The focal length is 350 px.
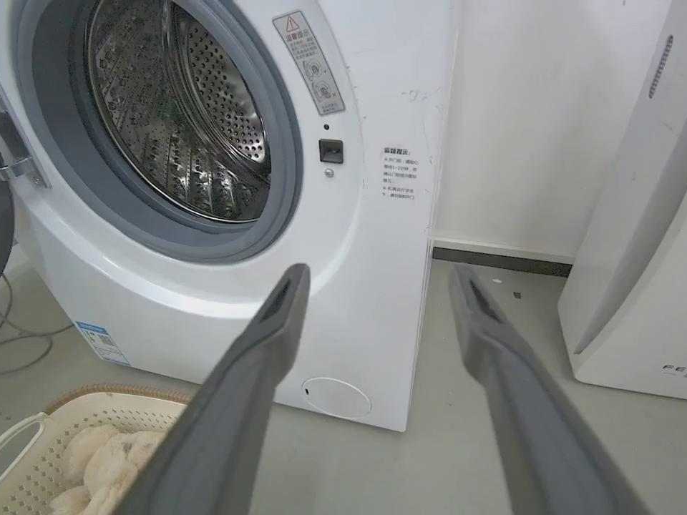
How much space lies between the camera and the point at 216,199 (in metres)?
0.547

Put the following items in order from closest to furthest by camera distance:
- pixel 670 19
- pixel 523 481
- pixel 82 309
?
1. pixel 523 481
2. pixel 670 19
3. pixel 82 309

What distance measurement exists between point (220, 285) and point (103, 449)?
0.886ft

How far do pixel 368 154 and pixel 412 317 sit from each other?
0.197 meters

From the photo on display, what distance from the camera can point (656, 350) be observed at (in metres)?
0.519

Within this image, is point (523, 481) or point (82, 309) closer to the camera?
point (523, 481)

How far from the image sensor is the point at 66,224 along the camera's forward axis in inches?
20.48

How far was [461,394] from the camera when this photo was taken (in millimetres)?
646

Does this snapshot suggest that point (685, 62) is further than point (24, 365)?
No

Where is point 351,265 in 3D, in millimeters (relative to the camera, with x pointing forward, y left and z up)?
(382, -9, -8)

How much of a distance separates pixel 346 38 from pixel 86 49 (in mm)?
375

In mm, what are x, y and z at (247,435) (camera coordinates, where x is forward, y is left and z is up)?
(66, 18, -33)

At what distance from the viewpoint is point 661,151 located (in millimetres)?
414

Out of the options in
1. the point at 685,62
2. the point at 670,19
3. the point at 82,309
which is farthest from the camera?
the point at 82,309

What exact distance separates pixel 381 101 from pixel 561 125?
0.621 m

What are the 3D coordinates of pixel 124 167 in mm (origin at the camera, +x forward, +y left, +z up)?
(530, 316, 131)

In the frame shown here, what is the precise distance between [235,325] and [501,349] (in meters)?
0.478

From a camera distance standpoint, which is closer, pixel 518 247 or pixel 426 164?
pixel 426 164

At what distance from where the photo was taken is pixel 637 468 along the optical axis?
0.511 meters

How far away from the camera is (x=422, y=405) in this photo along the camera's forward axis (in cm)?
63.3

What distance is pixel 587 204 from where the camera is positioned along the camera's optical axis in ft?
2.495

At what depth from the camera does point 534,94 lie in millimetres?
683

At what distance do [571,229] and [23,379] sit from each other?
1244mm
